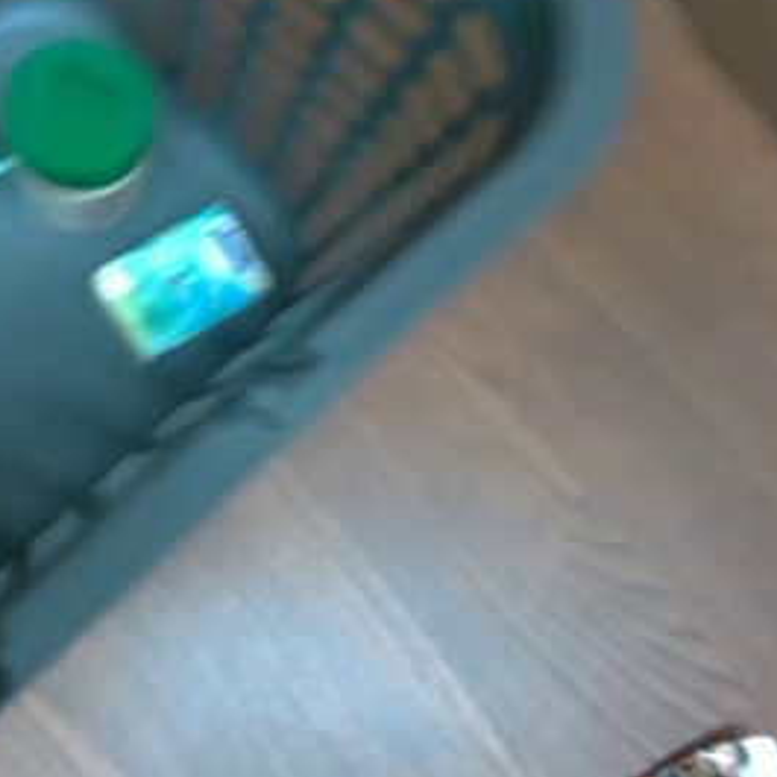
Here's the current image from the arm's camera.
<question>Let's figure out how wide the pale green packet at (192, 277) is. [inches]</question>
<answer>2.1</answer>
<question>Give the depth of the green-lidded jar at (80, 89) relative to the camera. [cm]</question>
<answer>42.1</answer>
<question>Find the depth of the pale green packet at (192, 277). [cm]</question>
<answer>46.6</answer>
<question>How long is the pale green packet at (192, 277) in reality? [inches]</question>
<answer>3.0</answer>
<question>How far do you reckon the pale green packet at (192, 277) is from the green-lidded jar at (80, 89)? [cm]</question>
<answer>10.3</answer>
